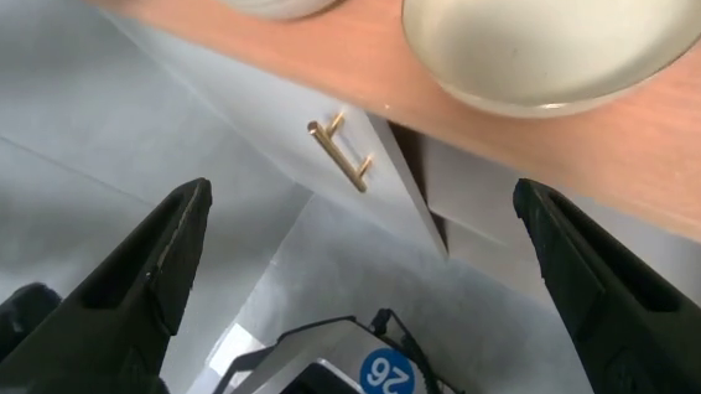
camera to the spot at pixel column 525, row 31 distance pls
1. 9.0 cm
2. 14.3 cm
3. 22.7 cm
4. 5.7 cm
3
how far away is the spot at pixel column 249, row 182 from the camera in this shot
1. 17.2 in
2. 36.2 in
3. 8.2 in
2
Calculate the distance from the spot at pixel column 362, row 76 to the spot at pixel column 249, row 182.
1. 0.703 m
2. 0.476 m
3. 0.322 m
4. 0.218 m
1
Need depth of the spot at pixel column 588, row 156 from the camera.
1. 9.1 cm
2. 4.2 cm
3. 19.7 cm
3
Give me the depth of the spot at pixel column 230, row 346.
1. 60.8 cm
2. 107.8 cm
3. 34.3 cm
2
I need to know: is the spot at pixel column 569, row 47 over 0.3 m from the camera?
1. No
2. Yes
1
